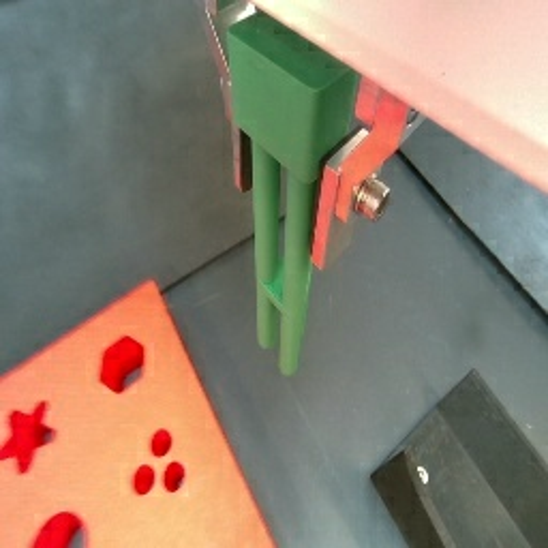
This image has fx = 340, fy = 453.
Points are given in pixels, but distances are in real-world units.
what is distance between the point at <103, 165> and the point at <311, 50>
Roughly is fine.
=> Looks like 249 mm.
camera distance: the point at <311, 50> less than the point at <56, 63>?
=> Yes.
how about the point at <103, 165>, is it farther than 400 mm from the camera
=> No.
